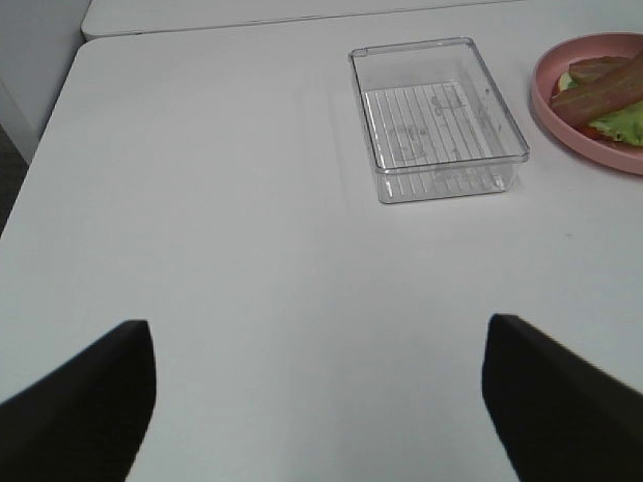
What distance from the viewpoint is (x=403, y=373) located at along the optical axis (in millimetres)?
372

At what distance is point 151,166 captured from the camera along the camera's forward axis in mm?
519

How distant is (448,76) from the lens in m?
0.580

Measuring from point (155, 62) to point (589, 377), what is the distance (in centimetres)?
65.0

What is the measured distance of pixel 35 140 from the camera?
573 millimetres

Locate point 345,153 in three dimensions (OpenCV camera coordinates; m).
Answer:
(0.025, -0.089, 0.519)

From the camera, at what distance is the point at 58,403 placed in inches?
3.24

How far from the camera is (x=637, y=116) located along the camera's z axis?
0.493m

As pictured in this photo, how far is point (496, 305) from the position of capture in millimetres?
403

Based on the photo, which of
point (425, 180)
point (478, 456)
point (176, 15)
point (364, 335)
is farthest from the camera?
point (176, 15)

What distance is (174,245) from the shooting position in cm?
45.5

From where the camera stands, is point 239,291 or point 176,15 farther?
point 176,15

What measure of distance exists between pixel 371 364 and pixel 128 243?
24.1 cm

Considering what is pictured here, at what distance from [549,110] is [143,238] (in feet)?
1.349

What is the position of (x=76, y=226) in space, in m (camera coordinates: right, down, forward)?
(-0.226, -0.014, 0.474)

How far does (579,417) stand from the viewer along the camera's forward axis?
3.34 inches

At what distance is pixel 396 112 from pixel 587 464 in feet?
1.665

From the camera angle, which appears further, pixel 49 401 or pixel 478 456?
pixel 478 456

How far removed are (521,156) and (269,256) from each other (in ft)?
0.766

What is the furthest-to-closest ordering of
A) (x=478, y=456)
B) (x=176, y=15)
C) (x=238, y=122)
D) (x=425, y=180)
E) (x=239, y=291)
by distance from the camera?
(x=176, y=15)
(x=238, y=122)
(x=425, y=180)
(x=239, y=291)
(x=478, y=456)

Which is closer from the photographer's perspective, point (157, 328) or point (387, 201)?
point (157, 328)

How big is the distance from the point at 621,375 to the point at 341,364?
19.4cm

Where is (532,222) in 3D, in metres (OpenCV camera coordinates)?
(0.185, -0.017, 0.453)
